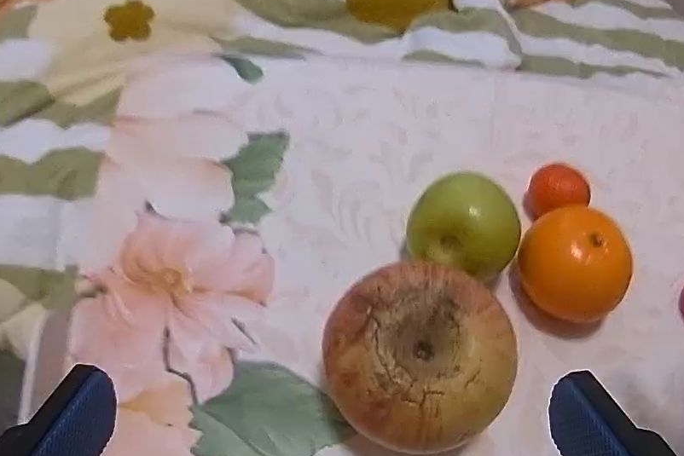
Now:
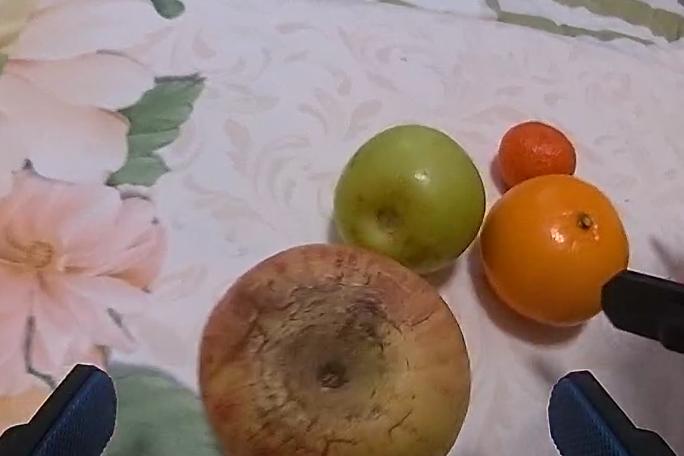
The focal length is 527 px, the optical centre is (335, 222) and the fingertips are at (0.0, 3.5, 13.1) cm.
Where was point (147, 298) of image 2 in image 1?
[264, 310]
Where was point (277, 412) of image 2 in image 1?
[389, 375]
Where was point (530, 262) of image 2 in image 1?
[557, 273]
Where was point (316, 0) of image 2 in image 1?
[370, 62]
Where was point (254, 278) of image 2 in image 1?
[365, 285]
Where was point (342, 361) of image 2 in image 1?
[430, 340]
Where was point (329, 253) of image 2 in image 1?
[417, 266]
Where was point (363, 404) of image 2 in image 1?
[447, 366]
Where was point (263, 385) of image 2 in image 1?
[379, 357]
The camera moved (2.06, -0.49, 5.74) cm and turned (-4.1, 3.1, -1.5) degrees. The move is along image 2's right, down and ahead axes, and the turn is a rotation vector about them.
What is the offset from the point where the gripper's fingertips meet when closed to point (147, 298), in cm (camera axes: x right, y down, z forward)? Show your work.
Match in image 1: (264, 310)
Lens distortion: too large to triangulate
Depth by eye ≈ 17.6 cm
Right of the camera ≈ -6.6 cm
Down from the camera ≈ 2.7 cm
Offset = (right, down, depth) − fingertips = (-6.6, 2.7, 17.6) − (0.0, 3.5, 13.1) = (-6.6, -0.8, 4.5) cm
Between the fingers? no
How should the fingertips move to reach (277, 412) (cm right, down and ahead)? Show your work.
Match in image 1: (389, 375)
Lens distortion: small
With the camera's turn undone = (389, 375) rotated by (4.1, -3.1, 1.5) degrees = (356, 335)
Parallax in x = 356 − 277 = 79 px
Pixels from centre = 356 − 335 = 21 px
Depth = (focal length × move right − pixels from centre × move ahead) ÷ parallax = (527 × 2.06 − 21 × 5.74) ÷ 79 = (1085.62 − 120.54) ÷ 79 = 965.08 ÷ 79 = 12.2 cm
Right of the camera ≈ -1.4 cm
Down from the camera ≈ 4.7 cm
Offset = (right, down, depth) − fingertips = (-1.4, 4.7, 12.2) − (0.0, 3.5, 13.1) = (-1.4, 1.2, -0.9) cm
Between the fingers? yes
